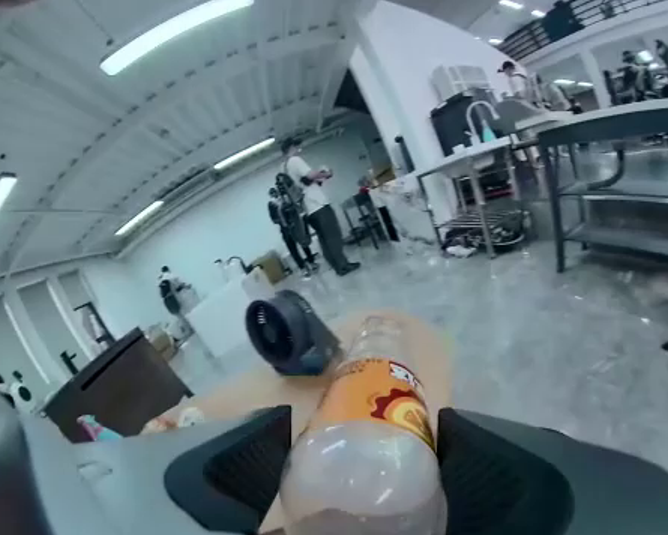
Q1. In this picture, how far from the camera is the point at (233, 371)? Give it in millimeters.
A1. 1739 mm

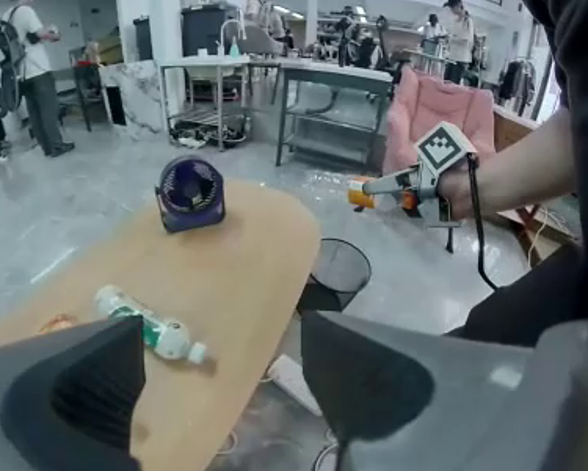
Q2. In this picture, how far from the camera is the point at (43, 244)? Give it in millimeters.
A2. 838 mm

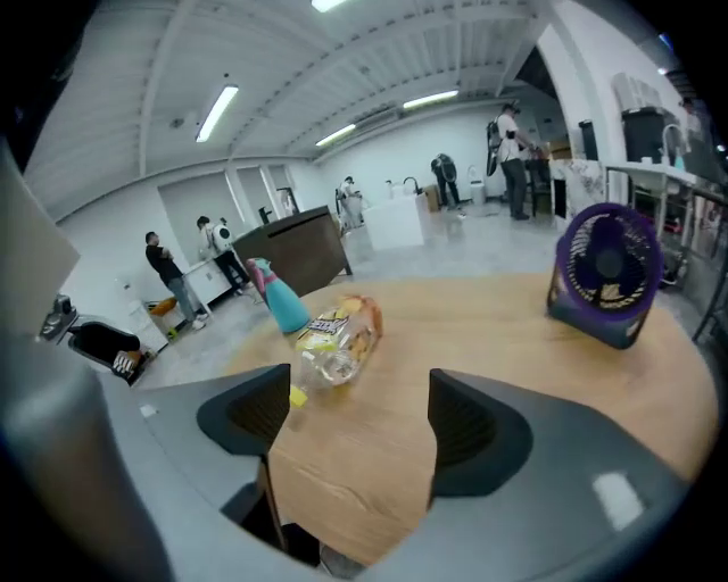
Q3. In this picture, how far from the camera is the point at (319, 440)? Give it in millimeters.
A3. 167 mm

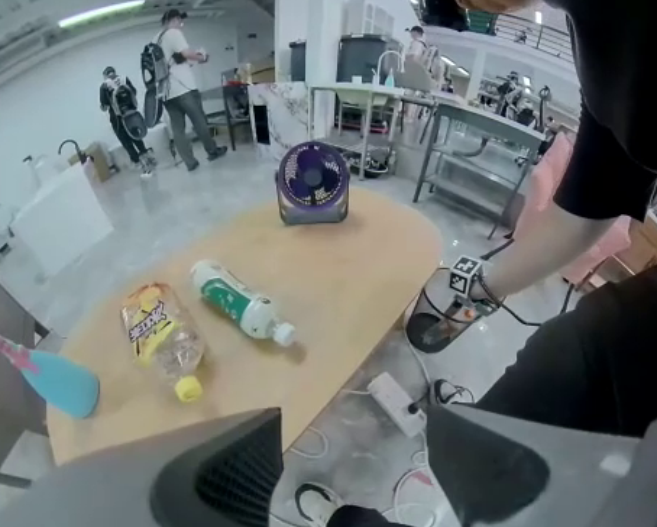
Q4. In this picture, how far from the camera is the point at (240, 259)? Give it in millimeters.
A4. 454 mm

